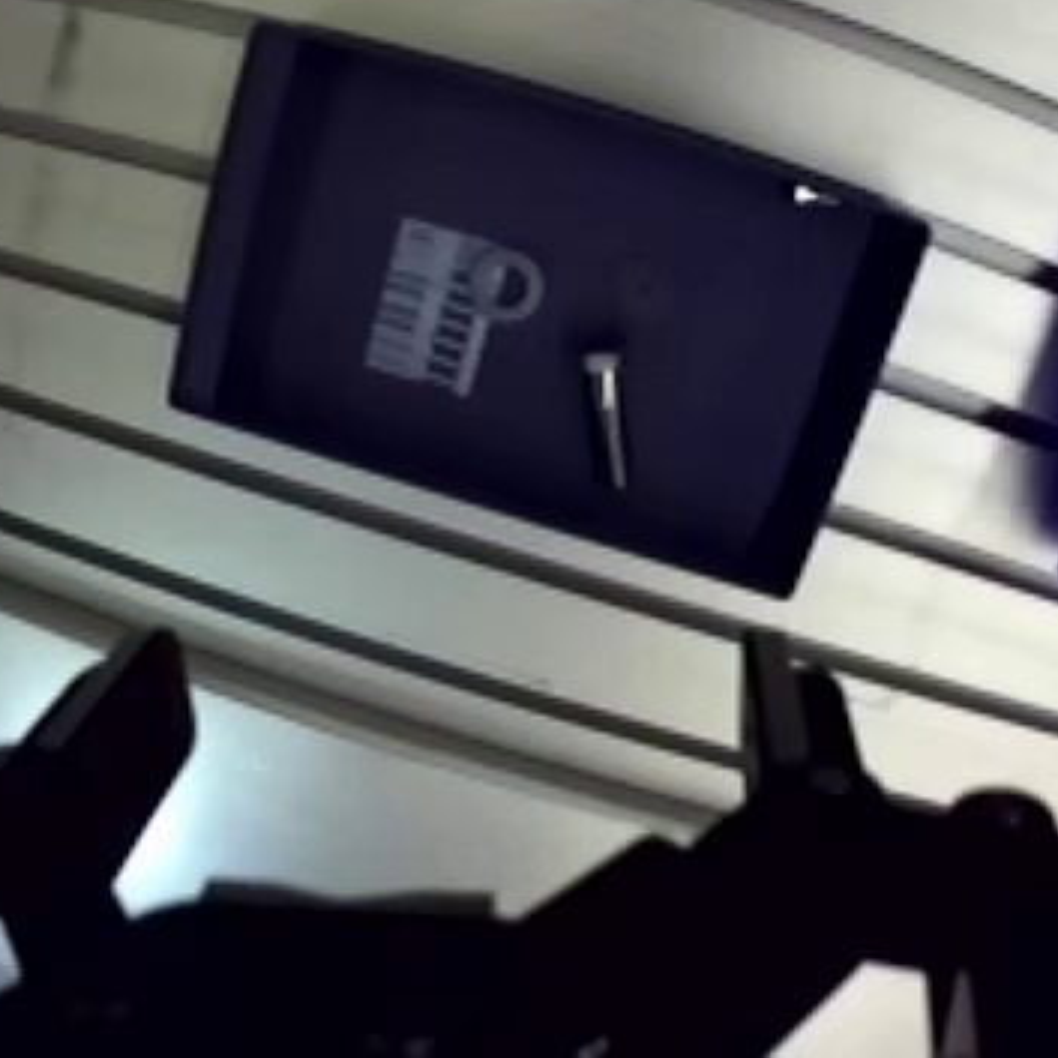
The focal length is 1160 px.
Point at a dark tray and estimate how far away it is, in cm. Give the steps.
Position in the image: (418, 172)
Edges: (476, 502), (598, 107)
Size in pixels = √((598 - 476)² + (502 - 107)²) = 413 px
Real size ≈ 12.9 cm
Depth = focal length × real size / size in pixels = 1160 × 12.9 / 413 = 36.2 cm
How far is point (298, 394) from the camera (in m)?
0.364
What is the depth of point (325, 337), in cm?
35.7
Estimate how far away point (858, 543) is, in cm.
38.5
